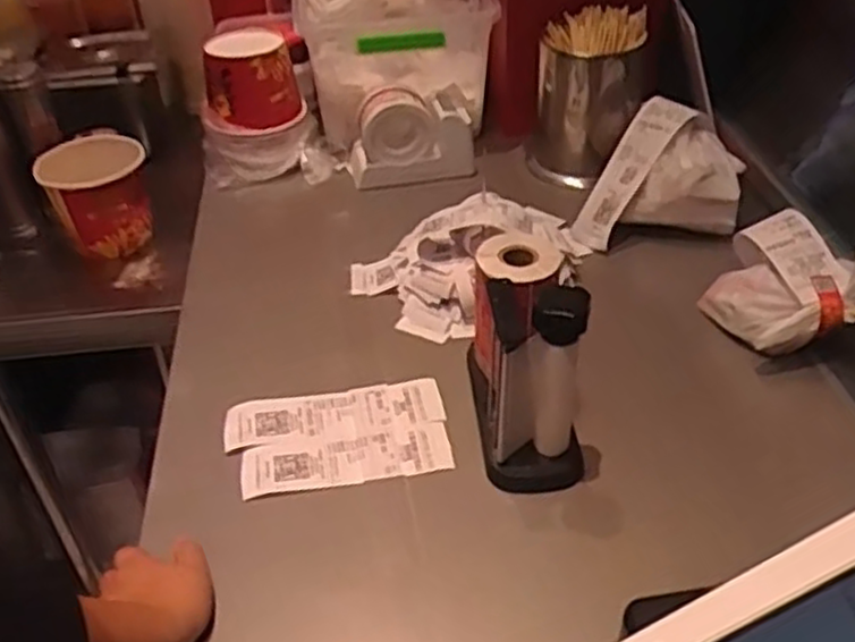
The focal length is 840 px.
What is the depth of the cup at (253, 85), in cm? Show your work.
Edge pixels: (253, 28), (253, 130)
Actual size ≈ 12.8 cm
Size in pixels = 130 - 28 = 102 px
Depth = focal length × actual size / size in pixels = 840 × 12.8 / 102 = 105.4 cm
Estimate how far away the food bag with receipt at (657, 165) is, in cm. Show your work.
Edge pixels: (571, 225), (735, 225)
Actual size ≈ 18.4 cm
Size in pixels = 735 - 571 = 164 px
Depth = focal length × actual size / size in pixels = 840 × 18.4 / 164 = 94.2 cm
